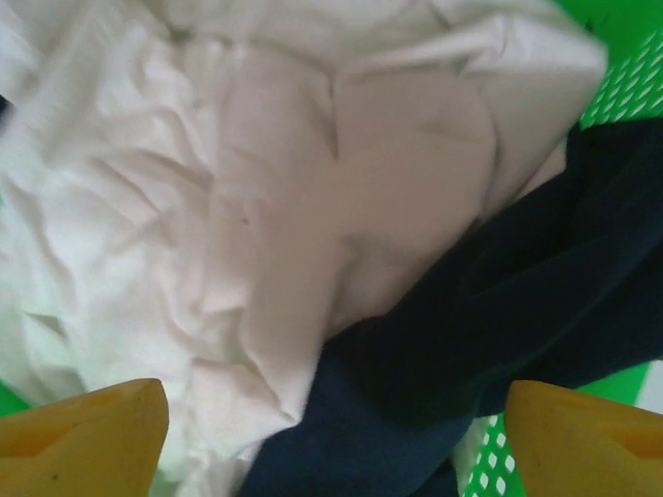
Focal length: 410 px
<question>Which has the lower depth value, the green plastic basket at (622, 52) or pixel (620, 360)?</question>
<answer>pixel (620, 360)</answer>
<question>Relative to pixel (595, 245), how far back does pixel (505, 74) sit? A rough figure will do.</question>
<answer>6 centimeters</answer>
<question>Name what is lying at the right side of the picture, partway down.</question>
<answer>A dark navy or black cloth.</answer>
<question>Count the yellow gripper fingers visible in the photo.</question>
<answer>There are two yellow gripper fingers.</answer>
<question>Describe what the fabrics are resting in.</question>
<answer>The fabrics are in a green plastic basket with holes in its sides.</answer>
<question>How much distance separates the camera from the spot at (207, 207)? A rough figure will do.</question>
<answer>15 centimeters</answer>
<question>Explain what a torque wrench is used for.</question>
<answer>A torque wrench is used to tighten bolts or nuts to a specific torque.</answer>
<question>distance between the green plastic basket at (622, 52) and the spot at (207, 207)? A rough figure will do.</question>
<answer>19 centimeters</answer>
